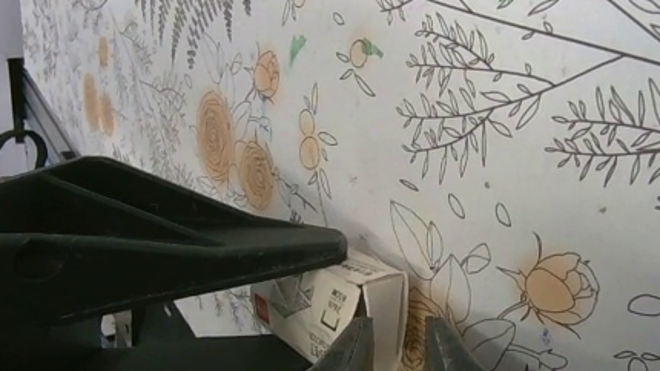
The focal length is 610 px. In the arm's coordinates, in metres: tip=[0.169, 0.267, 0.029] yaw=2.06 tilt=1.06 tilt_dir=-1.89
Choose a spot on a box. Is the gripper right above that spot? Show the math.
Box: pixel (306, 308)
Going straight down, the gripper lands at: (451, 317)
Gap right in the image ≈ -0.032 m
Gap up in the image ≈ 0.000 m
Image right, in the arm's axes = (cos(yaw), sin(yaw)) = (cos(2.06), sin(2.06)) = (-0.470, 0.883)
Image up, in the arm's axes = (-sin(yaw), cos(yaw)) = (-0.883, -0.470)
Move = gap right × image right + gap up × image up = -0.032 × (-0.470, 0.883) + 0.000 × (-0.883, -0.470) = (0.015, -0.028) m
Target = tip + move = (0.169, 0.267) + (0.015, -0.028) = (0.184, 0.239) m
Distance to move = √(0.015² + (-0.028)²) = 0.032 m
Lined up (within 0.02 m)? 0.032 ≥ 0.02, so no
